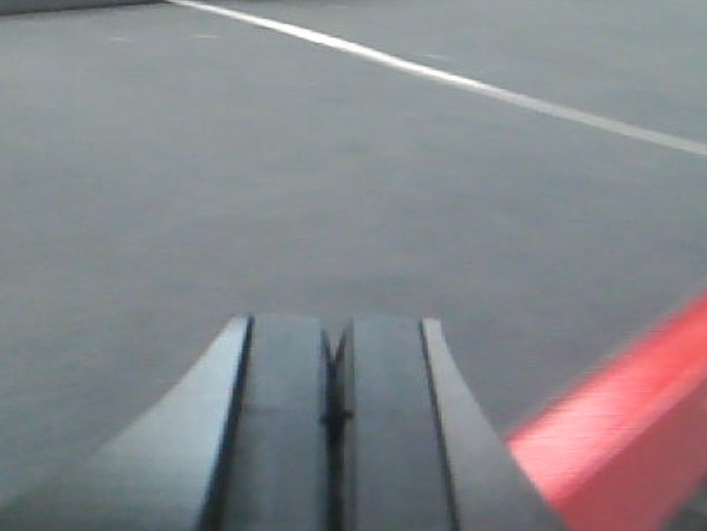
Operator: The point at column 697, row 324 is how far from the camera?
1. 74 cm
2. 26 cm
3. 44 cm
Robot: 3
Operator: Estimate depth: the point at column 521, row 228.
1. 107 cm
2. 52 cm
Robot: 2
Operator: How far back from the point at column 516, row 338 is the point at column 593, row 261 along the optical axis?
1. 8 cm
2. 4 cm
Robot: 1
